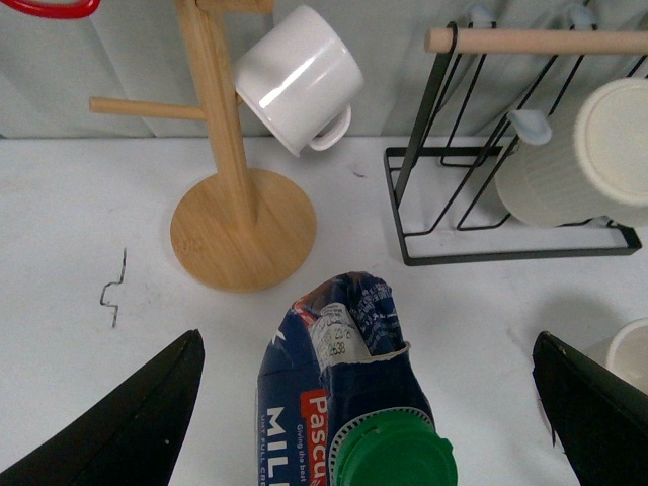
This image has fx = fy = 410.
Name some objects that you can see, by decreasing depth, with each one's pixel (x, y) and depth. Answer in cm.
wooden mug stand: [240, 229], 34.8 cm
black dish rack: [444, 209], 33.5 cm
white mug: [301, 80], 24.2 cm
white mug: [594, 160], 22.9 cm

